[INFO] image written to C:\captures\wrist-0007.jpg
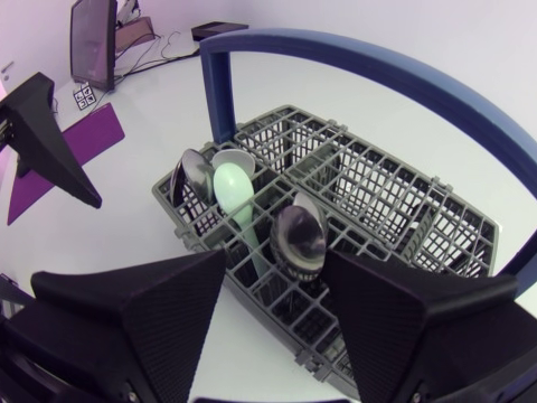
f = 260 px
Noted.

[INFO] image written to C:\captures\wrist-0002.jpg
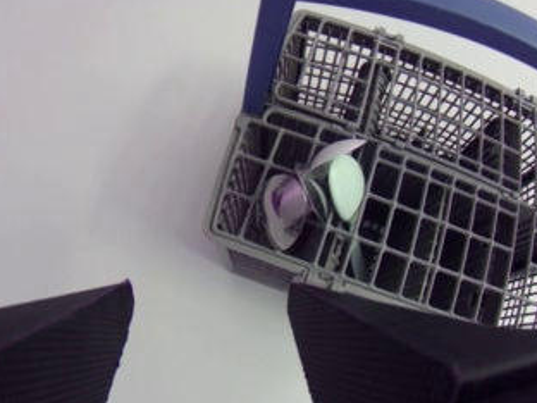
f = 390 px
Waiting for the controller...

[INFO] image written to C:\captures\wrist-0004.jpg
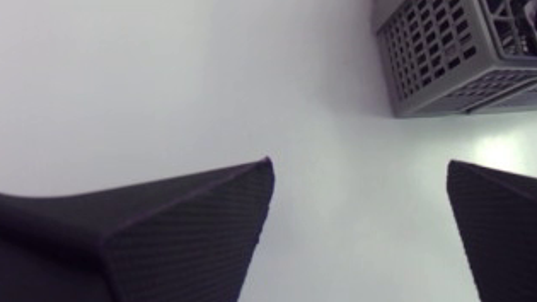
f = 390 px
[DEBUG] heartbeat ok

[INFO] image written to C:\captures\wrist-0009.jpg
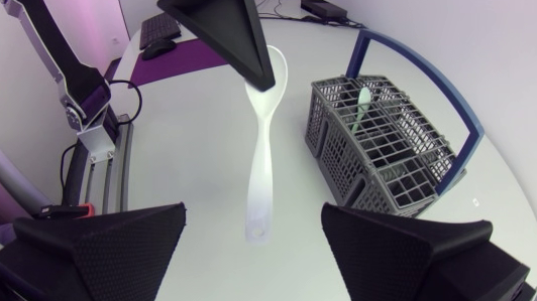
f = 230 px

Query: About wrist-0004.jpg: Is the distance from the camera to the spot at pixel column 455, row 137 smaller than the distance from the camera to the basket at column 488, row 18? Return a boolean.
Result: false
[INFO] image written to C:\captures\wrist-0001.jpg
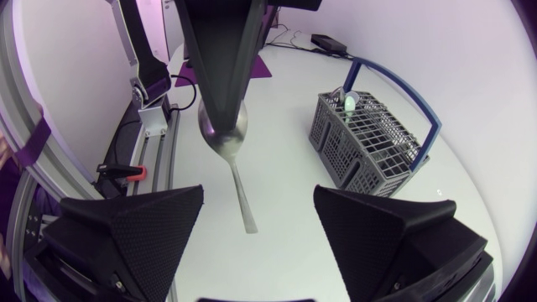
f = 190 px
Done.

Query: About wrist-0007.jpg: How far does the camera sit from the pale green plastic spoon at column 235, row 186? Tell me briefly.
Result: That's 0.159 metres.
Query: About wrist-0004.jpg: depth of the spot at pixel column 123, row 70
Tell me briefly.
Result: Maybe 0.242 metres.
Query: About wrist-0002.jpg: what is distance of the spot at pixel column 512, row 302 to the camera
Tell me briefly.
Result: It's 0.174 metres away.
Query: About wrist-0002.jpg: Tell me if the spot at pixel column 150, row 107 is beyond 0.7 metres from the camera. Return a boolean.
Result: false
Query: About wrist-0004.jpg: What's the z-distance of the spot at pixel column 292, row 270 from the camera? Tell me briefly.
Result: The spot at pixel column 292, row 270 sits about 0.237 metres away.
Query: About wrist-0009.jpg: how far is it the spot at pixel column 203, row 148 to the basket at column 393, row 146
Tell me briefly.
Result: I'd say 0.301 metres.
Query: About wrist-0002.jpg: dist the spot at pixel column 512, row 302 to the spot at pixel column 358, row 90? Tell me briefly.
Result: approx 0.141 metres
